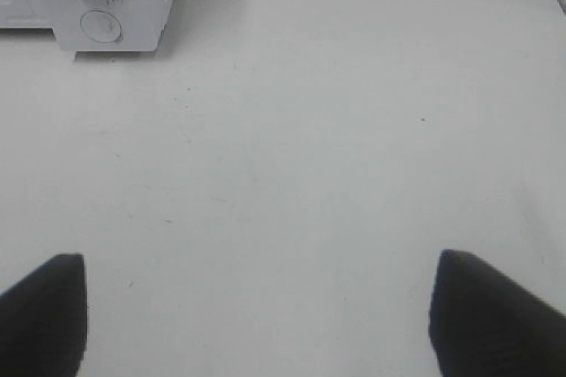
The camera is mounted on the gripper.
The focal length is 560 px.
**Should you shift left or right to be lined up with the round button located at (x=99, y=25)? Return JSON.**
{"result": "left"}

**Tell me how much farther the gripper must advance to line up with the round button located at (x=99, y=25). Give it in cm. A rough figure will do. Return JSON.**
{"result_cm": 42}

